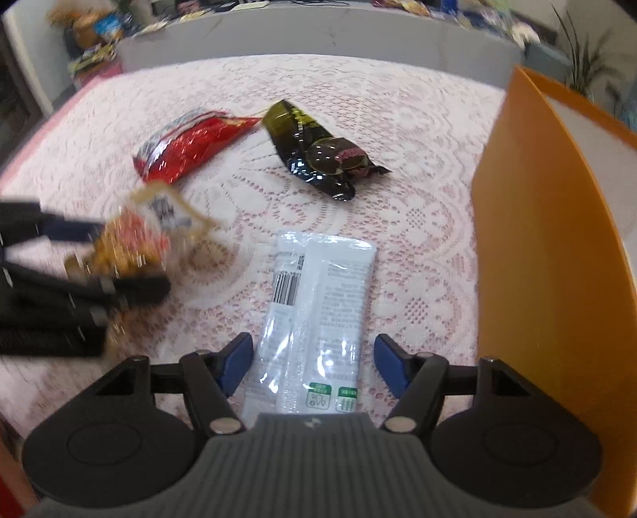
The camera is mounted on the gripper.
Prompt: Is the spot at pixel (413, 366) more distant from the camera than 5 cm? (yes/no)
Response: Yes.

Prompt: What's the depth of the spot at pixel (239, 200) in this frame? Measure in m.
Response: ~0.223 m.

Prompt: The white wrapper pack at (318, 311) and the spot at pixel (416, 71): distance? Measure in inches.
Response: ~15.4 in.

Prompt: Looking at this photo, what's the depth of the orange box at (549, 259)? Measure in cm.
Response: ~10.1 cm.

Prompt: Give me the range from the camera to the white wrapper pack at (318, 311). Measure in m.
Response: ~0.162 m.

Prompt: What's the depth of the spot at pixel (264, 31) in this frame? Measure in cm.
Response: ~120.8 cm.

